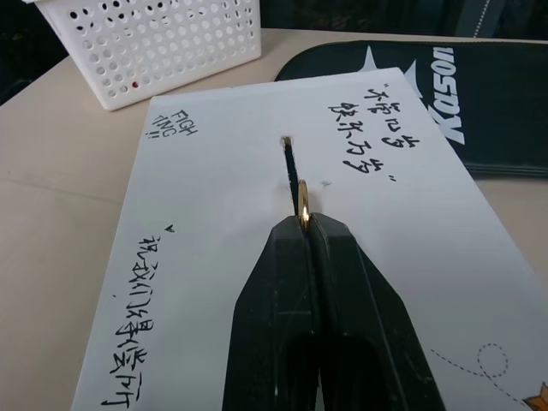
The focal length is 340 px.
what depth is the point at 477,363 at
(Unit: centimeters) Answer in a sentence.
In this image, the depth of the point at 477,363 is roughly 8.2 cm.

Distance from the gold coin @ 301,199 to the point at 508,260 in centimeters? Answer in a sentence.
A string stretched from the point at 508,260 to the gold coin @ 301,199 would measure 6.4 cm.

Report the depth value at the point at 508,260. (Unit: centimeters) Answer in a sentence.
Along the camera's viewing axis, the point at 508,260 is 10.0 cm out.

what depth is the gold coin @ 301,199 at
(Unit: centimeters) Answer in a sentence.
The scene depth at the gold coin @ 301,199 is 11.2 cm.

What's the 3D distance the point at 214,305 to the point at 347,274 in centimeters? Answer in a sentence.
The distance from the point at 214,305 to the point at 347,274 is 4.3 cm.

